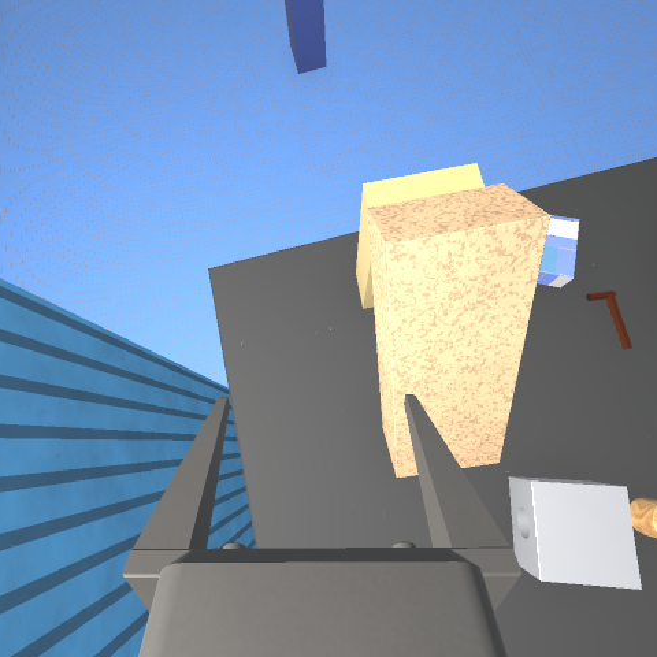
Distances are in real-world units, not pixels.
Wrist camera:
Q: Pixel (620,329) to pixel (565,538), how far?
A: about 17.8 cm
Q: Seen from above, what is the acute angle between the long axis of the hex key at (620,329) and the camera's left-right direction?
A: about 82 deg
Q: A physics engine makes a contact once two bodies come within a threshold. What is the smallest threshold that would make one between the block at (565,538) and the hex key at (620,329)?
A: about 11.1 cm
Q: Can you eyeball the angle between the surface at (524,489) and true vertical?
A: about 0 deg
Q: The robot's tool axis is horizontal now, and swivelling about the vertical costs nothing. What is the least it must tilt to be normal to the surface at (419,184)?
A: about 90 deg
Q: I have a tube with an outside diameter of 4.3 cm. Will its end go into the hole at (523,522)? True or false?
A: false
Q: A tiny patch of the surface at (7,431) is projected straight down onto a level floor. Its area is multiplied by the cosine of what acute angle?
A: about 90 deg
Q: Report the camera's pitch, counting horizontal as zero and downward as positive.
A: about 74 deg
